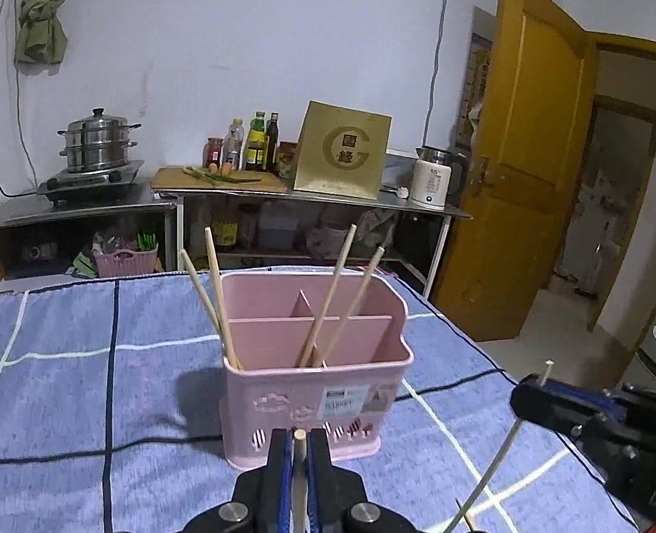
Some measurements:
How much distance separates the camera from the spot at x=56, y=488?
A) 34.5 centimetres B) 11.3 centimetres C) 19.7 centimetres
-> C)
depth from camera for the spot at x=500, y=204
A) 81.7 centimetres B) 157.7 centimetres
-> B)
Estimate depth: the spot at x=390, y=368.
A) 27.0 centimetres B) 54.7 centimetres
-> A)
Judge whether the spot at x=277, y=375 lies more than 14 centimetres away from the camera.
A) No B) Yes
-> B)
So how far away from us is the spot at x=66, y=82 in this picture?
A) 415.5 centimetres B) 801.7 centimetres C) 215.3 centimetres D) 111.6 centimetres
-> D)
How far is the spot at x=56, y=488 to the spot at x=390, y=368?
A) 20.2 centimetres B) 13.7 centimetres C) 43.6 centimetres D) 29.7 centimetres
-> D)
